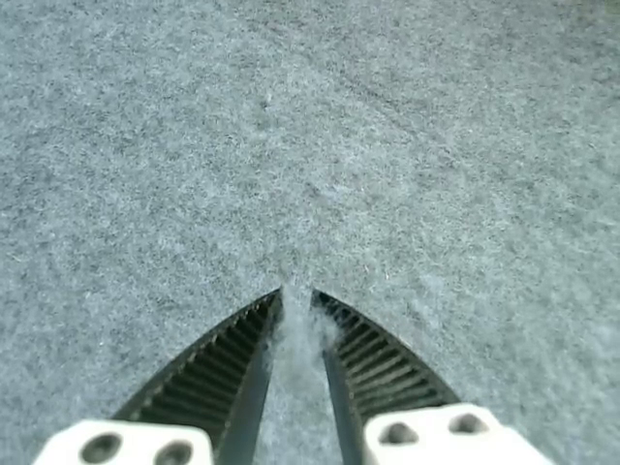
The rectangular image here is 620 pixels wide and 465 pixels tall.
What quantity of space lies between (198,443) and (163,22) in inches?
8.65

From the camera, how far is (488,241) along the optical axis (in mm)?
184

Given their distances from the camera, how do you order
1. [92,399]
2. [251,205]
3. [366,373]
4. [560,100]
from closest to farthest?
[366,373] → [92,399] → [251,205] → [560,100]

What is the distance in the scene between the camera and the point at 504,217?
18.9 cm

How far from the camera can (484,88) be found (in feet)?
0.707

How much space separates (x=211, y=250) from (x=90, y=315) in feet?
0.168

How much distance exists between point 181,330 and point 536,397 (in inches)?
5.27

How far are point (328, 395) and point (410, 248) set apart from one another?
0.067m

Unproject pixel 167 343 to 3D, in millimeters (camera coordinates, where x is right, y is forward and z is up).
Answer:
(-54, 165, -42)

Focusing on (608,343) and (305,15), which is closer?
(608,343)

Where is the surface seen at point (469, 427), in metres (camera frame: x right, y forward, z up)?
(0.029, 0.079, -0.035)

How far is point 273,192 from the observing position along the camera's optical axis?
0.192m

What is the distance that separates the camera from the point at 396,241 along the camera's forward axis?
18.4 cm

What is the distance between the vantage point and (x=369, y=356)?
0.338 feet

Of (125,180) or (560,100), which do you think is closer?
(125,180)

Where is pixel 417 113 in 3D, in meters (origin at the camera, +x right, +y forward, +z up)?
(0.051, 0.209, 0.056)

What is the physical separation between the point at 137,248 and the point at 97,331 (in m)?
0.035

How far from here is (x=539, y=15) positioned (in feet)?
0.773

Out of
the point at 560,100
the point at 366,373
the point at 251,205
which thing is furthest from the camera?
the point at 560,100

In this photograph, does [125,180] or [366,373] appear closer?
[366,373]

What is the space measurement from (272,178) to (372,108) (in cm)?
6.0

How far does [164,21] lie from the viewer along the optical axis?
228 millimetres

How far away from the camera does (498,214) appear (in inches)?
7.45
